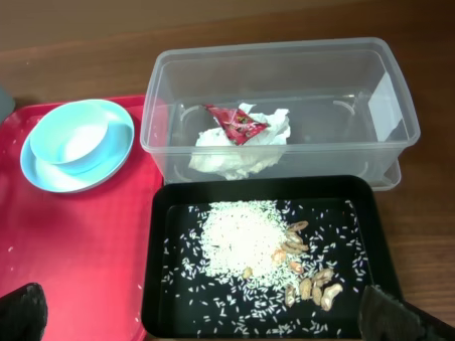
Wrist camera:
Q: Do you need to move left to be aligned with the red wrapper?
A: nope
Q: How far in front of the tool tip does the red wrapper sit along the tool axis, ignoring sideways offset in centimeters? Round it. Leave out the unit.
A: 37
